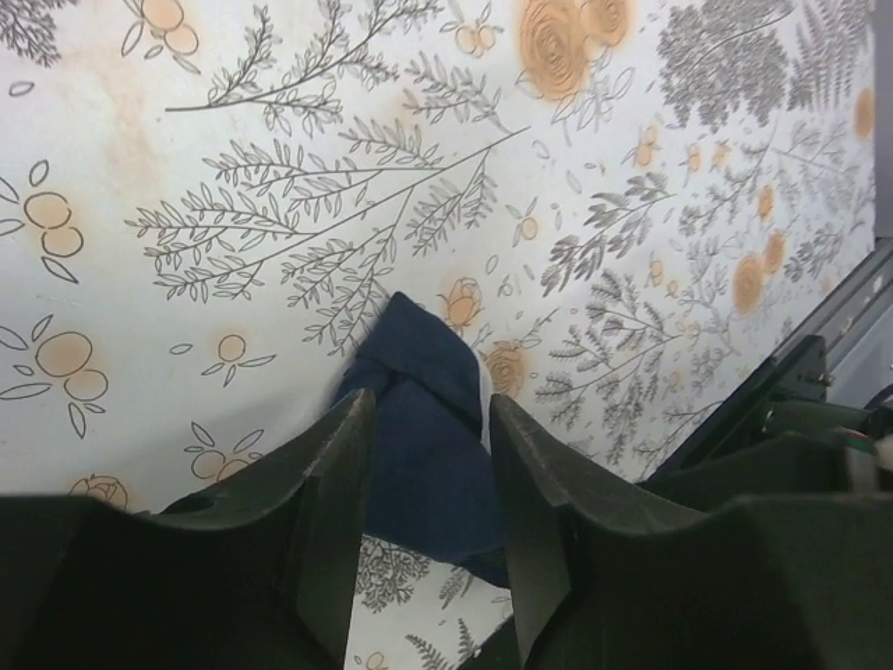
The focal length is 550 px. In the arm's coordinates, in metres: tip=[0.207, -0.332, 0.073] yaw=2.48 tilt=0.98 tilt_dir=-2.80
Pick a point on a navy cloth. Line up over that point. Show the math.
Navy cloth: at (433, 496)
Spot straight below the gripper: (340, 380)
Offset right in the image ≈ 0.027 m
Offset up in the image ≈ -0.043 m
Image right, in the arm's axes = (cos(yaw), sin(yaw)) = (cos(2.48), sin(2.48)) = (-0.789, 0.614)
Image up, in the arm's axes = (-sin(yaw), cos(yaw)) = (-0.614, -0.789)
Move = offset right × image right + offset up × image up = 0.027 × (-0.789, 0.614) + (-0.043) × (-0.614, -0.789) = (0.005, 0.051) m
Goal = tip + move = (0.207, -0.332) + (0.005, 0.051) = (0.212, -0.281) m
Distance to move = √(0.005² + 0.051²) = 0.051 m
Lined up already (within 0.02 m)? 0.051 ≥ 0.02, so no
